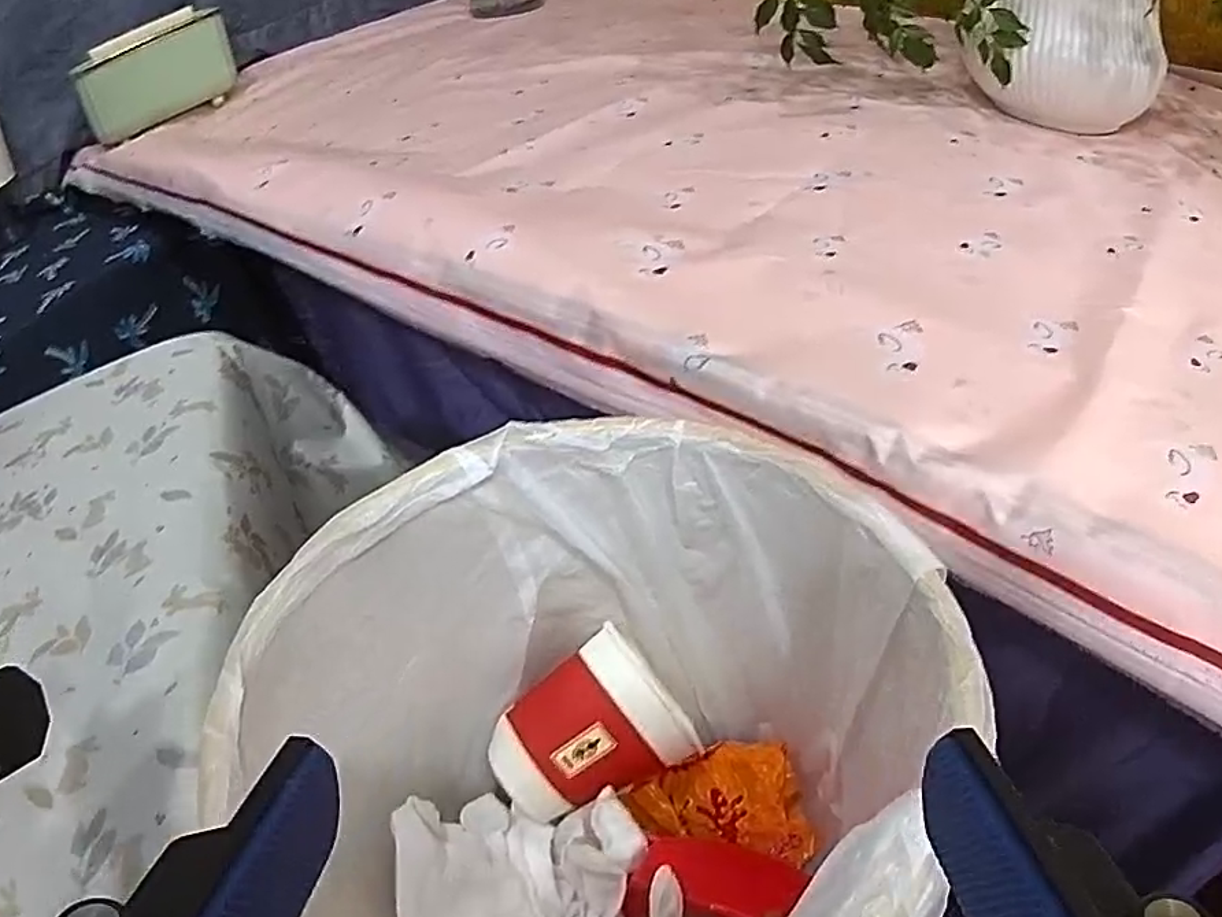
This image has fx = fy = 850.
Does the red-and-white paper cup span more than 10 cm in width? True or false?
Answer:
False
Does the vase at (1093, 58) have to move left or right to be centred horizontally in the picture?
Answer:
Left
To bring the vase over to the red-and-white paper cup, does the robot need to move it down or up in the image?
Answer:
Down
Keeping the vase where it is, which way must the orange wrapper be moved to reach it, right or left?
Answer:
Right
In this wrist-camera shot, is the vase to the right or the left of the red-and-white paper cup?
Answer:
Right
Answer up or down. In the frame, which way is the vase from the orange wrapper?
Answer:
Up
